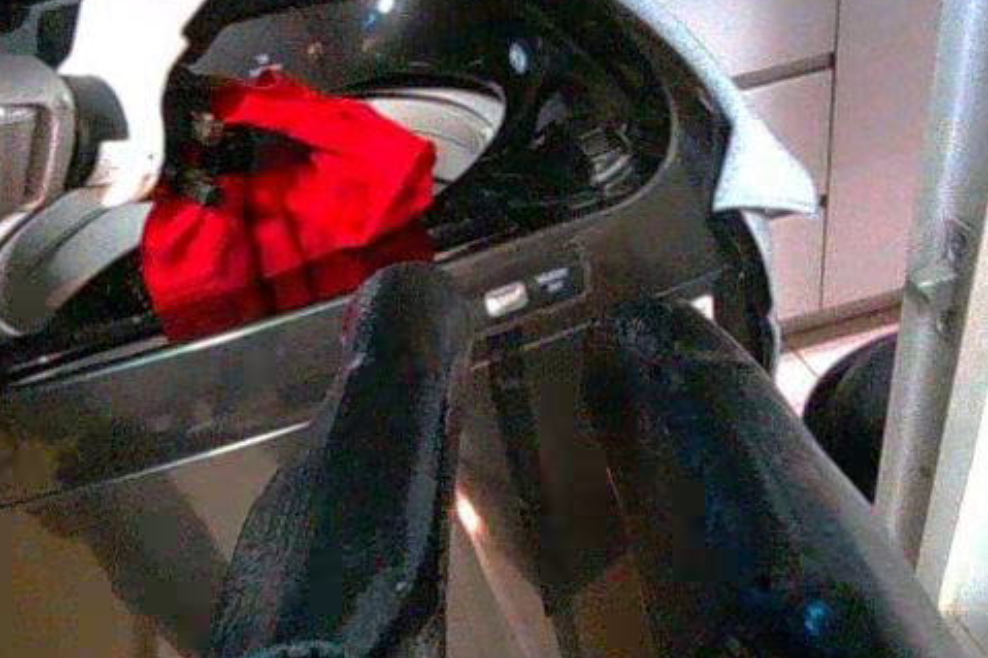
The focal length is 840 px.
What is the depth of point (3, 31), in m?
0.607
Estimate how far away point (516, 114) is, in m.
0.512
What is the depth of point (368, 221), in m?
0.421
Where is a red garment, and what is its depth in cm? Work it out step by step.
Location: (229, 262)
Edge pixels: (145, 230), (431, 144)
Size in the image = √((431 − 145)² + (230 − 144)²) = 299 px
True size ≈ 15.3 cm
Distance from the camera = focal length × true size / size in the image = 840 × 15.3 / 299 = 43.0 cm
